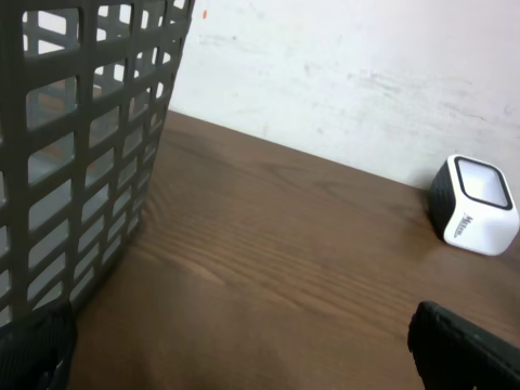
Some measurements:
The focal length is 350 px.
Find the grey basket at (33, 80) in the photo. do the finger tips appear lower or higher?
The finger tips are lower in the photo.
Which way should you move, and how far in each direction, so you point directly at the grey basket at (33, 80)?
You'd go 6.3 cm to the left and 5.7 cm up.
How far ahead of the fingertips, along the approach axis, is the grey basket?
Around 4.1 cm to go.
